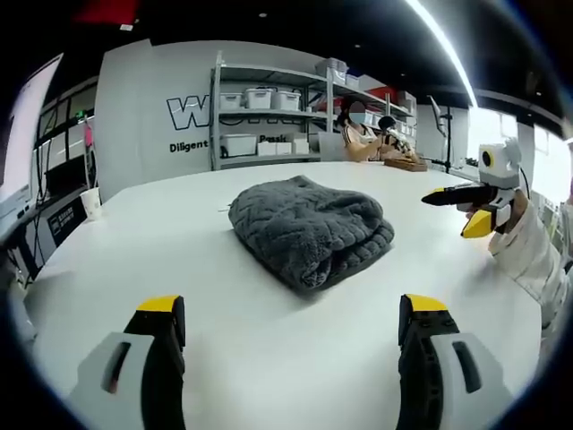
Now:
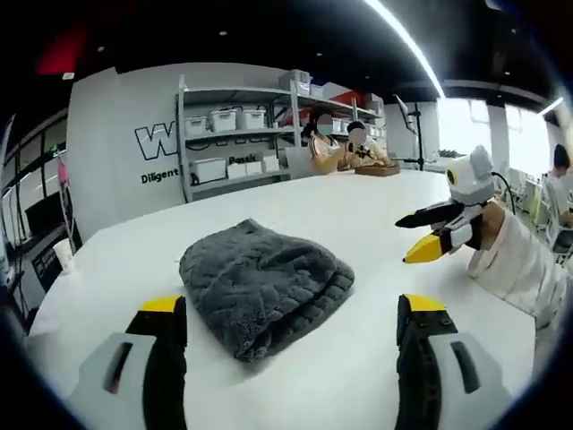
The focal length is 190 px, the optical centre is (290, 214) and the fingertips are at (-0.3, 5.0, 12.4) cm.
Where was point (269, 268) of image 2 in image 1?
[326, 210]
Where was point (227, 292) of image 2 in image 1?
[292, 221]
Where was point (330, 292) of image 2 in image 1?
[377, 239]
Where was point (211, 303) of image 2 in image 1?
[276, 229]
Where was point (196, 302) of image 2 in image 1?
[253, 234]
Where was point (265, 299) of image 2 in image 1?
[330, 228]
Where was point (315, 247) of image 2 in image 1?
[367, 198]
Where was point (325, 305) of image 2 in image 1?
[373, 248]
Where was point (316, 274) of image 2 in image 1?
[367, 220]
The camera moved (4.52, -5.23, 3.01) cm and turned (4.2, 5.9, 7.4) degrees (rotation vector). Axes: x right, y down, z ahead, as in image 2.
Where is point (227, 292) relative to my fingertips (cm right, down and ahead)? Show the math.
Same point in image 1: (292, 221)
Lens distortion: too large to triangulate
Depth by eye ~ 16.2 cm
Right of the camera ~ -5.9 cm
Down from the camera ~ 7.4 cm
Offset = (right, down, depth) - fingertips = (-5.9, 7.4, 16.2) - (-0.3, 5.0, 12.4) = (-5.6, 2.4, 3.8) cm
Is that point where the fingertips would close? no
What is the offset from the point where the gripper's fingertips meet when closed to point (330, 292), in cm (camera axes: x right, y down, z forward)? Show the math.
Same point in image 1: (377, 239)
Lens distortion: too large to triangulate
Depth by eye ~ 19.7 cm
Right of the camera ~ 4.6 cm
Down from the camera ~ 8.8 cm
Offset = (right, down, depth) - fingertips = (4.6, 8.8, 19.7) - (-0.3, 5.0, 12.4) = (4.9, 3.8, 7.3) cm
Is that point where the fingertips would close? no
